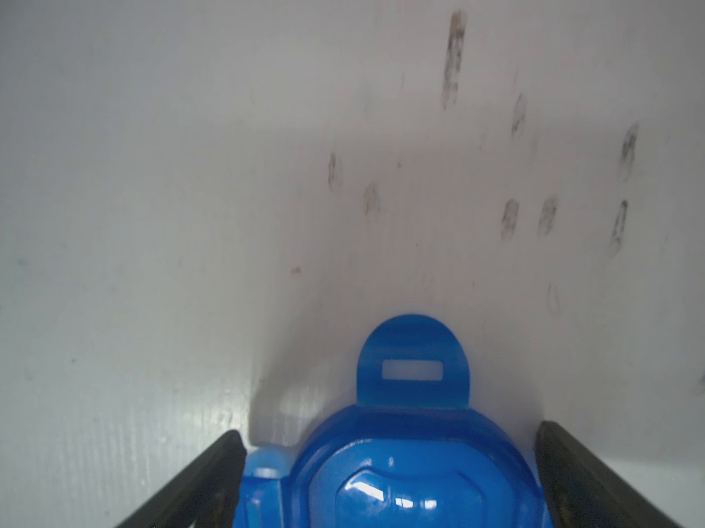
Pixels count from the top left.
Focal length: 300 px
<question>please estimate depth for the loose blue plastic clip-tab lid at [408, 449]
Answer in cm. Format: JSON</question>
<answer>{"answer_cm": 8.0}</answer>
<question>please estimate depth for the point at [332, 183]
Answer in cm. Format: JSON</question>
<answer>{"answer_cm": 8.7}</answer>
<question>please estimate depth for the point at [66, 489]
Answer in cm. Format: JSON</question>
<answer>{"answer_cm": 10.8}</answer>
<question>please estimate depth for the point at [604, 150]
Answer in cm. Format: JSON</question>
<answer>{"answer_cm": 7.8}</answer>
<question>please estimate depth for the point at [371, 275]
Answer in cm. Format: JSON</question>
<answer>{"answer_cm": 8.8}</answer>
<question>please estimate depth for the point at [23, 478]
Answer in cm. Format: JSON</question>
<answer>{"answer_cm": 10.9}</answer>
